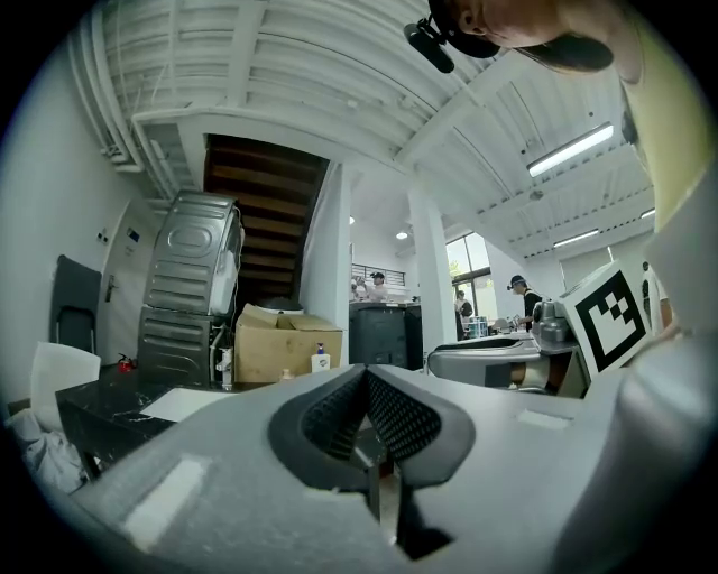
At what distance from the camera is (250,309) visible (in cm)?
109.8

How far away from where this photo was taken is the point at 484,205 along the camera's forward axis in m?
2.258

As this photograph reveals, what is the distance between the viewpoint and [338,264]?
1231 millimetres

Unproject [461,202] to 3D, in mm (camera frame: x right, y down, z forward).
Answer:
(1553, -1255, 2235)

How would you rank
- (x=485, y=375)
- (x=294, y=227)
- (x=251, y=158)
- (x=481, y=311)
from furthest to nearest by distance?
(x=481, y=311) > (x=294, y=227) > (x=251, y=158) > (x=485, y=375)

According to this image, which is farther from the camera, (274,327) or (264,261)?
(264,261)

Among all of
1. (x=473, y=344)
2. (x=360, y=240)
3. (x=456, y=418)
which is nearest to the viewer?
(x=456, y=418)

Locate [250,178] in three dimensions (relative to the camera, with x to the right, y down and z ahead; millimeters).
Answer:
(-1157, -1109, 1433)

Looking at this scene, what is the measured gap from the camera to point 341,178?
4.778ft

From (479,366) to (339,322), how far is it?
1.071 metres

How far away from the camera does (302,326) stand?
2.868 feet

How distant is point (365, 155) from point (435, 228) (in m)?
0.984

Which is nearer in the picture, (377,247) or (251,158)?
(251,158)

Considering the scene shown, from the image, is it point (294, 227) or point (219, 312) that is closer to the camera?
point (219, 312)

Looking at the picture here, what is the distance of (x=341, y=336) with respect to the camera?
879 millimetres

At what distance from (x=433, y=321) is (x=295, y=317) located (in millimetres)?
1137

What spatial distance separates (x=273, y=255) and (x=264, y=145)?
4.607ft

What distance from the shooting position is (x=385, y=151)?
1474 mm

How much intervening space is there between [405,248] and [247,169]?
14.833 ft

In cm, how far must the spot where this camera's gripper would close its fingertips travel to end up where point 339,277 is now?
111.8

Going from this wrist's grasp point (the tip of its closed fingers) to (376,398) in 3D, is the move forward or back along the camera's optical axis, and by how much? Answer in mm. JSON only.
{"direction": "back", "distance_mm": 19}

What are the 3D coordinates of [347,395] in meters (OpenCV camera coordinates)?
(-0.008, 0.063, 0.085)

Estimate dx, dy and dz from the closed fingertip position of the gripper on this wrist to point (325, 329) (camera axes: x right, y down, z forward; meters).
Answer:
(-0.190, 0.185, 0.751)

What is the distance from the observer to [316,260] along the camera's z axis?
1.835 metres

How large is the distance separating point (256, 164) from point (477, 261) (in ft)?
20.240

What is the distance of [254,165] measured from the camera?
1399mm

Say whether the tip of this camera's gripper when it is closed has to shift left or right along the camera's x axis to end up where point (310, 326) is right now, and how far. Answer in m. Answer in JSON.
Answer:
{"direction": "left", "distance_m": 0.281}
